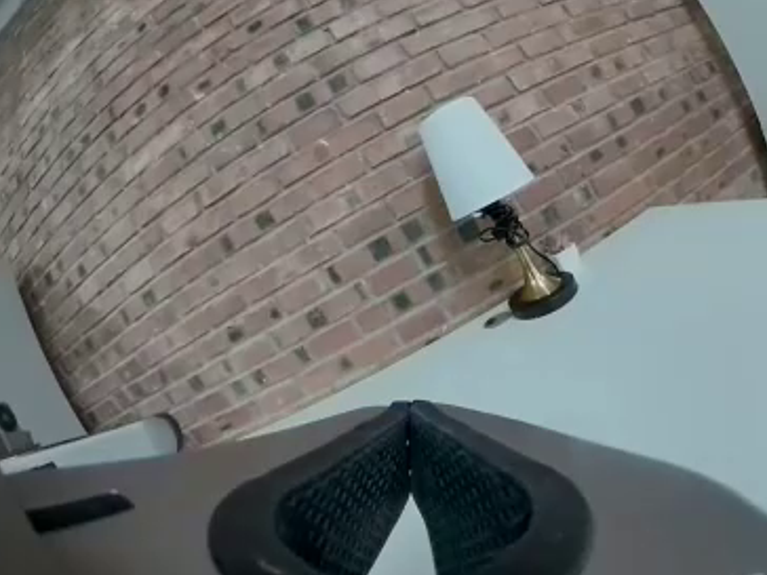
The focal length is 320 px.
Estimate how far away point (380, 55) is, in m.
0.63
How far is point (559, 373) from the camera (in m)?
0.36
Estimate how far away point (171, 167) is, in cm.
62.4
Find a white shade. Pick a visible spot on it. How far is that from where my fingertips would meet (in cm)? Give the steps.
Where the fingertips would meet: at (390, 394), depth ≈ 10.7 cm
White shade: at (477, 167), depth ≈ 48.2 cm
Ahead = object depth − fingertip depth = 48.2 − 10.7 = 37.5 cm
Right of the fingertips ≈ 11.3 cm
Down from the fingertips ≈ -17.4 cm
Total distance = √(ahead² + right² + down²) = √(37.5² + 11.3² + (-17.4)²) = 42.9 cm
